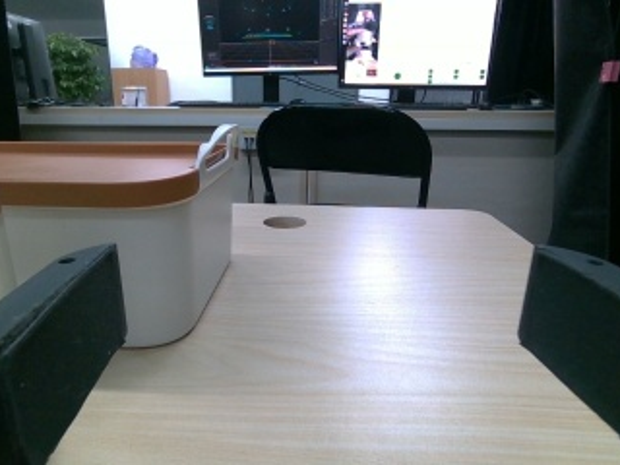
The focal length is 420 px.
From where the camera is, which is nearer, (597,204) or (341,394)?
(341,394)

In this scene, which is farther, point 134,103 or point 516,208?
point 134,103

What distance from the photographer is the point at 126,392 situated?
21.7cm

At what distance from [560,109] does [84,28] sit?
15.586 feet

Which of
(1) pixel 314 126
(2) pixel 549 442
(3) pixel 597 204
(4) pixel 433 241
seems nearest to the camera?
(2) pixel 549 442

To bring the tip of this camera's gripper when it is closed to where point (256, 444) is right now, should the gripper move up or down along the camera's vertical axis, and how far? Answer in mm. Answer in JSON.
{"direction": "down", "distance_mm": 89}

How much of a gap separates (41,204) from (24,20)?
1.686m

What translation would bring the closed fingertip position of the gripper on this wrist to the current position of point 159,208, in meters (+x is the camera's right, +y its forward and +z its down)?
(-0.079, 0.101, -0.019)

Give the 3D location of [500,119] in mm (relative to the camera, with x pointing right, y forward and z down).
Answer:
(659, 1502, -393)

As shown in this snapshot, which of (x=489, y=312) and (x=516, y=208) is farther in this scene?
(x=516, y=208)

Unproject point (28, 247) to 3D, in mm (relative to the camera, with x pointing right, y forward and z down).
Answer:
(-150, 214, 8)

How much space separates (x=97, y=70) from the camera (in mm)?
4218

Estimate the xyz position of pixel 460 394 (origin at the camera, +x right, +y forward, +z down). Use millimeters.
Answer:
(80, 231, 87)

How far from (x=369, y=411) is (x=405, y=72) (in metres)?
1.724

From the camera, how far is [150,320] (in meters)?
0.242

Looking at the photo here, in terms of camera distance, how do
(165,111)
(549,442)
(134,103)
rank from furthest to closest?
(134,103) → (165,111) → (549,442)

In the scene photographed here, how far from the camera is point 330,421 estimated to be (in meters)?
0.205

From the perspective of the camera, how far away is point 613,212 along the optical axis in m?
1.217

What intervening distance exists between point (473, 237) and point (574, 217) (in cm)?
93.3

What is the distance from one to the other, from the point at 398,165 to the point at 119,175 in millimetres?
826

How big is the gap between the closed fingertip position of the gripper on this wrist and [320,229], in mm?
419

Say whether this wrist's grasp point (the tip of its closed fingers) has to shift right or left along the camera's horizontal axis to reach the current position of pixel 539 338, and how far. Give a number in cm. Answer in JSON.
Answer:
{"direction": "right", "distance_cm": 4.7}

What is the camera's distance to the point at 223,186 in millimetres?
322

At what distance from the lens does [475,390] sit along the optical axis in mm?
235

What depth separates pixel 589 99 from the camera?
118.9 cm

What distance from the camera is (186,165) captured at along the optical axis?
0.302 meters

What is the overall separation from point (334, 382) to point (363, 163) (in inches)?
32.80
